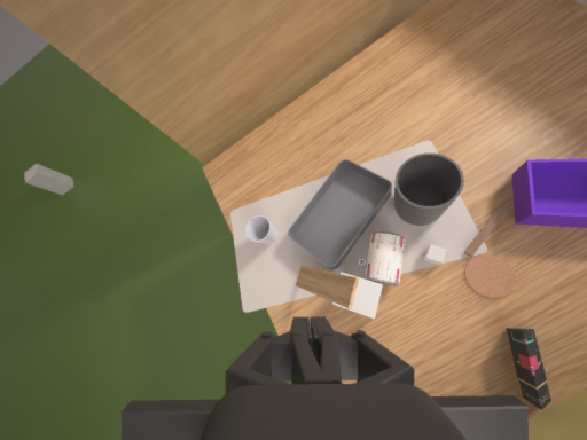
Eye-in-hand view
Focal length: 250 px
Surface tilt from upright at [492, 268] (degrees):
90°
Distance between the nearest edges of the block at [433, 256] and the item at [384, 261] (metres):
0.046m
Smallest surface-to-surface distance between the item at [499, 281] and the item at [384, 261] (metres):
0.132m
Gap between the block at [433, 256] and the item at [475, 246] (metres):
0.040m
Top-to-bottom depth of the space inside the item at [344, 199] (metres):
0.042m
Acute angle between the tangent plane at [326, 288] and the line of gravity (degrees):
43°
